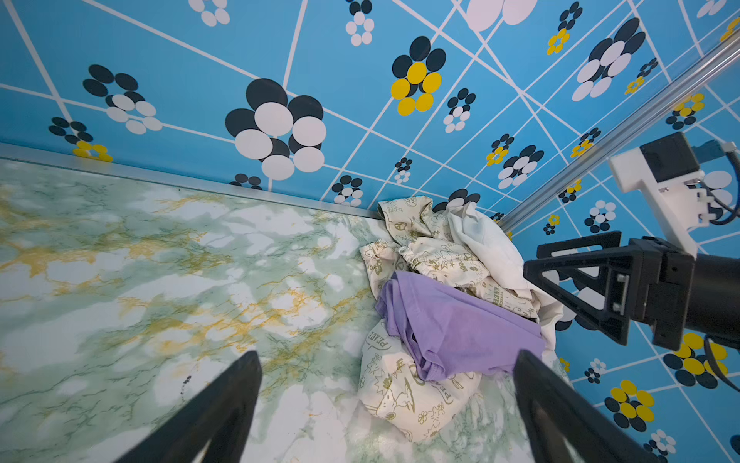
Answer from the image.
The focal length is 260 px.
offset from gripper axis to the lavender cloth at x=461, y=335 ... right by 0.126 meters and down by 0.258 meters
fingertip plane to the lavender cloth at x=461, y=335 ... 0.228 meters
